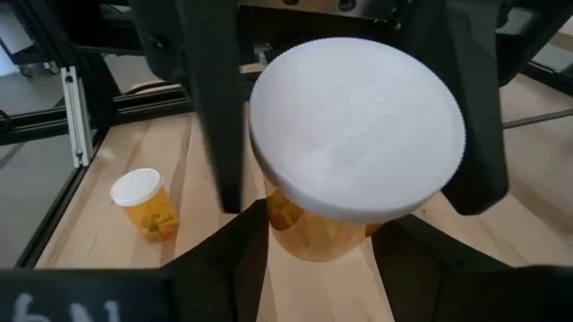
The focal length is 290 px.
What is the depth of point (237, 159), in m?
0.071
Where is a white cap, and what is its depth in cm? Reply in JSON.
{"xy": [359, 133], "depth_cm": 6.0}
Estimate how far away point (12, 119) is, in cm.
50.3
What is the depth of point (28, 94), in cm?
271.6
